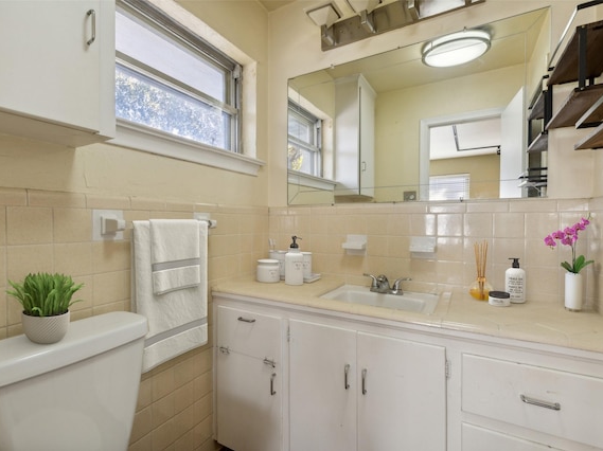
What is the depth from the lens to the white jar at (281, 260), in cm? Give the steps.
Edge pixels: (283, 250), (280, 280)
True size parallel to the image plane ~ 18.2 cm
Size in pixels = sqrt((283 - 280)**2 + (280 - 250)**2) = 30 px
Focal length ~ 300 px
Depth = focal length * true size / size in pixels = 300 * 18.2 / 30 = 182.0 cm
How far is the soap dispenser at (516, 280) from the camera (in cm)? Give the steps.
Edge pixels: (515, 257), (515, 303)
True size parallel to the image plane ~ 19.1 cm
Size in pixels = 303 - 257 = 46 px
Depth = focal length * true size / size in pixels = 300 * 19.1 / 46 = 124.6 cm
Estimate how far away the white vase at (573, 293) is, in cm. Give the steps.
Edge pixels: (573, 273), (573, 311)
True size parallel to the image plane ~ 14.4 cm
Size in pixels = 311 - 273 = 38 px
Depth = focal length * true size / size in pixels = 300 * 14.4 / 38 = 113.7 cm
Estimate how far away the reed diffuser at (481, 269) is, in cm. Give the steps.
Edge pixels: (484, 240), (479, 300)
True size parallel to the image plane ~ 27.4 cm
Size in pixels = sqrt((484 - 479)**2 + (300 - 240)**2) = 60 px
Depth = focal length * true size / size in pixels = 300 * 27.4 / 60 = 137.0 cm
